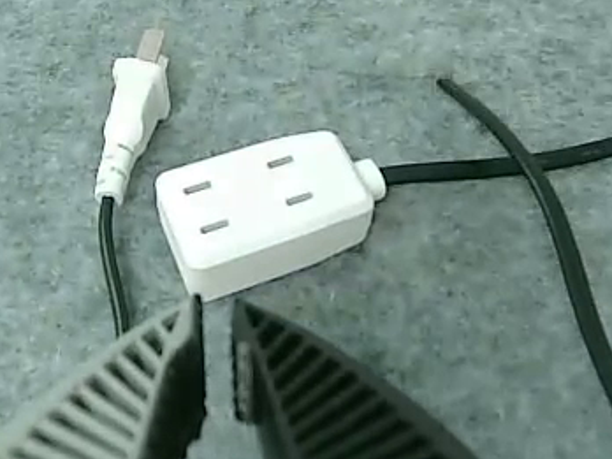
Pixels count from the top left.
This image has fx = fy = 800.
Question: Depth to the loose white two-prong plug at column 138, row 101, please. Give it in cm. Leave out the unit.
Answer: 19.3

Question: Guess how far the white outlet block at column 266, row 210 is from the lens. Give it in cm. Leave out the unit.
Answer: 16.7

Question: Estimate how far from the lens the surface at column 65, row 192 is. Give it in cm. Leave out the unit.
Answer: 19.3

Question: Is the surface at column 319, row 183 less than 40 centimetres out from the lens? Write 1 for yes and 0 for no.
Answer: 1

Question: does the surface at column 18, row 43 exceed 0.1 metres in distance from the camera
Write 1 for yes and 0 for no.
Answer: 1

